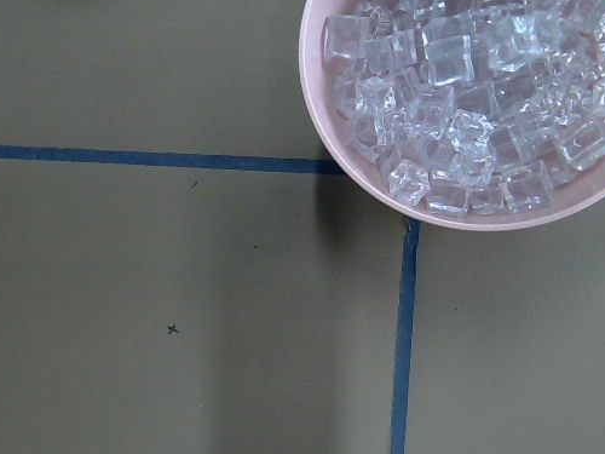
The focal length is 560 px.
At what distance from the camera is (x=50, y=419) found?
41.7cm

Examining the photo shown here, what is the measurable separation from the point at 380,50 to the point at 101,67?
223 millimetres

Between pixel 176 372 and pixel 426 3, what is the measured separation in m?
0.301

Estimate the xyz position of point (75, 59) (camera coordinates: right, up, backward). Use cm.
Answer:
(-17.6, 12.9, -44.2)

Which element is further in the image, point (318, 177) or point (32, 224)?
point (32, 224)

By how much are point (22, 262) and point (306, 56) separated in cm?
27.4

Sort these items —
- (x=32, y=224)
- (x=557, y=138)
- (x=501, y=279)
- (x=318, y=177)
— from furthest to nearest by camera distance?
(x=32, y=224), (x=318, y=177), (x=501, y=279), (x=557, y=138)

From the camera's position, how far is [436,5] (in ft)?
1.124

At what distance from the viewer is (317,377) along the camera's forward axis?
0.392 metres

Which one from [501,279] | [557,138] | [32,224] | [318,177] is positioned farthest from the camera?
[32,224]

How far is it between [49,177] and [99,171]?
42 mm

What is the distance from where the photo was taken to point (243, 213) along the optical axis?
41.1cm

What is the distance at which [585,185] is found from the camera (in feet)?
1.010

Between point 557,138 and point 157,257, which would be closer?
point 557,138

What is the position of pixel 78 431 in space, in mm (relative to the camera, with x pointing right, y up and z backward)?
(-167, -152, -413)

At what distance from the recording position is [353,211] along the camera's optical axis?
0.400 meters

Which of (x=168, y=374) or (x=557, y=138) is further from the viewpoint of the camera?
(x=168, y=374)

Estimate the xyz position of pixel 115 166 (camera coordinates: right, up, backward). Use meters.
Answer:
(-0.142, 0.046, -0.429)

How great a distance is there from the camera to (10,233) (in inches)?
17.18

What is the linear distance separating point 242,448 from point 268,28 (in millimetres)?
307

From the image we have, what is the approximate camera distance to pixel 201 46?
0.428 metres

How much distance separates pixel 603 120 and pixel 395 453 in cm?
25.0

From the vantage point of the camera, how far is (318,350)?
0.393 m
